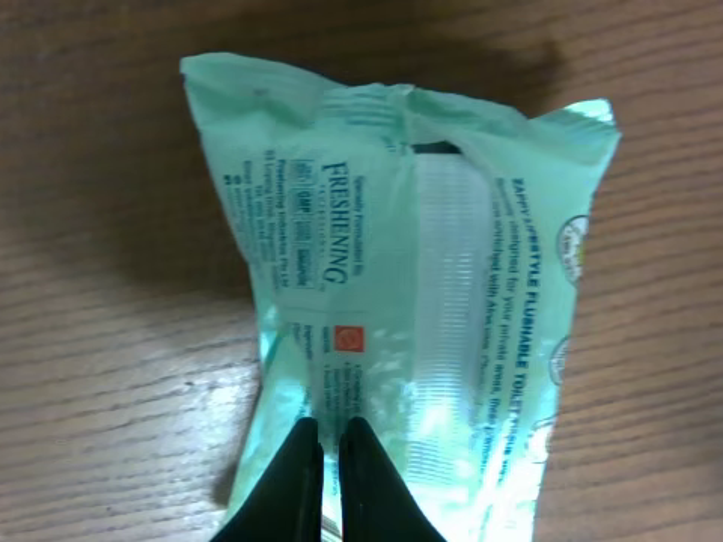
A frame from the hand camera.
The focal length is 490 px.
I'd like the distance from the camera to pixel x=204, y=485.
It's roughly 128 mm from the lens.

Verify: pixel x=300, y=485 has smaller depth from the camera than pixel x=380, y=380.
yes

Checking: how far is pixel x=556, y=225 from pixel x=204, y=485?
It's about 108 mm.

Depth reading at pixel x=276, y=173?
86 mm, roughly.

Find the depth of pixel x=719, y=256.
It's about 133 mm away.

